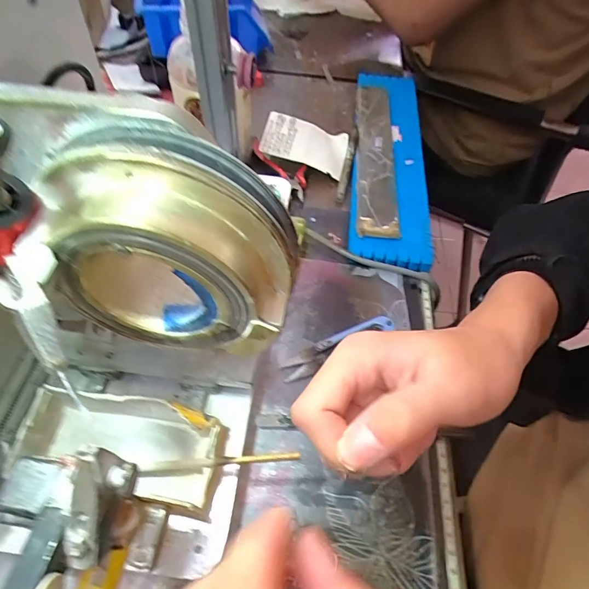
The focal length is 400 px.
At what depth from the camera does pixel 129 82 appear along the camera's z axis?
487 millimetres

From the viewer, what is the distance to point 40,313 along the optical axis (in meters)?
0.148

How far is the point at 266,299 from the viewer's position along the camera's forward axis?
19.4 centimetres

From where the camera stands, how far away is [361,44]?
24.01 inches

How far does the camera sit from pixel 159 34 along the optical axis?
1.671 feet

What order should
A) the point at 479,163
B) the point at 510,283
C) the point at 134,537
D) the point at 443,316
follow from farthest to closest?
1. the point at 443,316
2. the point at 479,163
3. the point at 510,283
4. the point at 134,537

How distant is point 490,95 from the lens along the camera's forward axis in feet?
2.021

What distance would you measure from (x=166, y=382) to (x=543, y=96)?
0.715 m

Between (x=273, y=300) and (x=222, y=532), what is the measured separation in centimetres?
15.0

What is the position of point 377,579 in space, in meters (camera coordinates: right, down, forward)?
(0.052, 0.176, 0.249)

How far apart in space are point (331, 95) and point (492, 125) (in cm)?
31.0

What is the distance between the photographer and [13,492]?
0.155 meters

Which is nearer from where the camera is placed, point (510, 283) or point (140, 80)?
point (510, 283)

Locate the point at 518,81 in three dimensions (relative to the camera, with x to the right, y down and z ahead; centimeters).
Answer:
(33.9, -32.2, 61.0)

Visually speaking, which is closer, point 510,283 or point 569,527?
point 510,283

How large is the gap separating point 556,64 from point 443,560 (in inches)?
27.09

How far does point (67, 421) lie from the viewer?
10.59 inches

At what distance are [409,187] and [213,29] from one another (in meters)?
0.253

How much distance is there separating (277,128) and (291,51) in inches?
8.65

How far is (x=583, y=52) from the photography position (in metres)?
0.596

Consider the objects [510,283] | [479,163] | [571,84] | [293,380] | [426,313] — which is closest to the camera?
[510,283]

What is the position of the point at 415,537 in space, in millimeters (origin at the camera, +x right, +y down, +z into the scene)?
(79, 158, 263)

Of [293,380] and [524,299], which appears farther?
[293,380]
